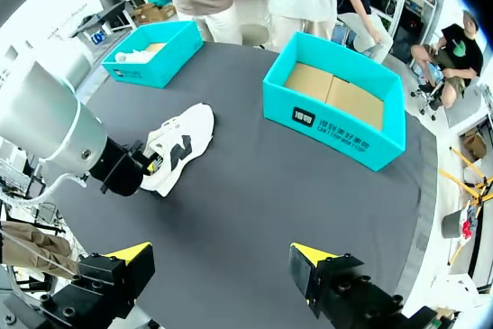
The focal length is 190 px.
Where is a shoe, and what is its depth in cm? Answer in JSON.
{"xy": [183, 138], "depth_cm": 46.7}
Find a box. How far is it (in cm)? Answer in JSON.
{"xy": [329, 93], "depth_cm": 49.5}
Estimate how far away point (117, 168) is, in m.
0.29
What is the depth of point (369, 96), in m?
0.46
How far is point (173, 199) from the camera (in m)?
0.49
